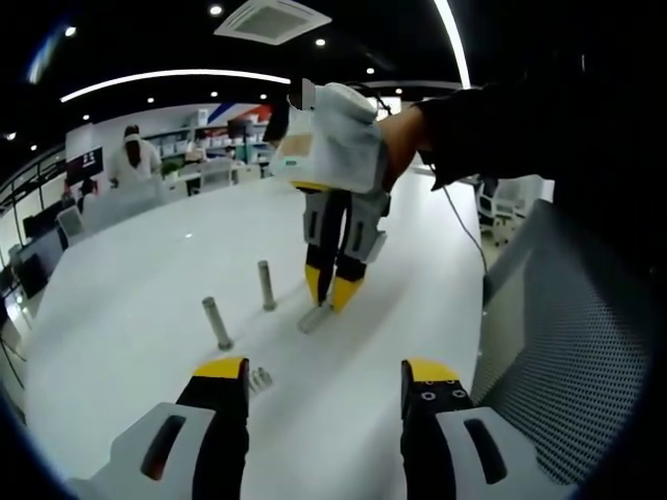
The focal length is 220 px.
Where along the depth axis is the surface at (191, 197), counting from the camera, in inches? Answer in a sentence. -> The estimated depth of the surface at (191, 197) from the camera is 35.2 inches.
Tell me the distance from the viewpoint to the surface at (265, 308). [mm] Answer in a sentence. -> The surface at (265, 308) sits 244 millimeters from the camera.
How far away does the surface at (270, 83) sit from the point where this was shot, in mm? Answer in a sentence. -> The distance from the camera to the surface at (270, 83) is 3838 millimeters.
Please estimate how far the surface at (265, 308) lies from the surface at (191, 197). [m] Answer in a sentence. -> In the real scene, the surface at (265, 308) and the surface at (191, 197) are separated by 0.957 meters, point to point.
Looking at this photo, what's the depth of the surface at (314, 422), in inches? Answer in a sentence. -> The depth of the surface at (314, 422) is 5.1 inches.
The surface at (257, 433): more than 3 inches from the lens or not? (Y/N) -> Y
